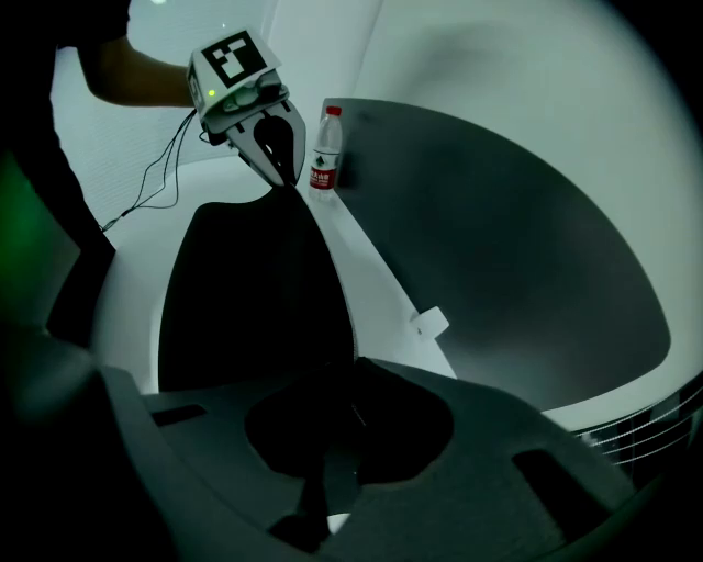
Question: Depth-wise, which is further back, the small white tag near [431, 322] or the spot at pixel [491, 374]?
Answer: That would be the small white tag near [431, 322].

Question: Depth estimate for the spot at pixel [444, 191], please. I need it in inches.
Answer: It's roughly 6.7 inches from the lens.

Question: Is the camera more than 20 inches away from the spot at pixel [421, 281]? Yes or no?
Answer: no

